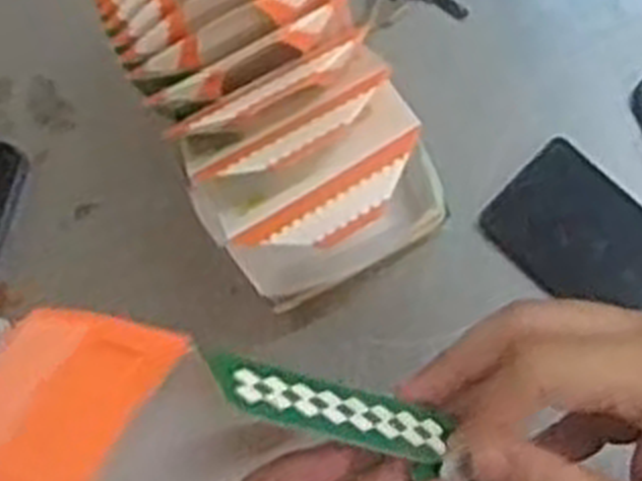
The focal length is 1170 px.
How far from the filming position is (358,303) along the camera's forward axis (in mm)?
739

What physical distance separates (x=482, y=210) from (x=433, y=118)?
0.07m

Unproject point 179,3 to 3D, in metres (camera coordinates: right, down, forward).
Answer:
(-0.063, -0.109, 0.548)

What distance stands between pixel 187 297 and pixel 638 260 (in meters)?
0.28

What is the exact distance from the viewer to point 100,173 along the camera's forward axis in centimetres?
77.9

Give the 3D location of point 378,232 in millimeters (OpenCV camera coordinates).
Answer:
(34, -5, 657)

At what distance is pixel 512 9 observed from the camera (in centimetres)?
75.1

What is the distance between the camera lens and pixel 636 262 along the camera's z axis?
0.69 m

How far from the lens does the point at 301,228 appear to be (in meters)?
0.57

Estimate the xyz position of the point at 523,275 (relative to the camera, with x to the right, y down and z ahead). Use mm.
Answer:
(124, 21, 706)

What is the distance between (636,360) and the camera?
361 millimetres

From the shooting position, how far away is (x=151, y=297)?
76.1 centimetres

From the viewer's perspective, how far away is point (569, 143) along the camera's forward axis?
71.6cm

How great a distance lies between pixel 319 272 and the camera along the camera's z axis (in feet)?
2.16

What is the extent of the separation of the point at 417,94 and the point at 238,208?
0.22m

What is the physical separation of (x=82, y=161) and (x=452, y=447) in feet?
1.51
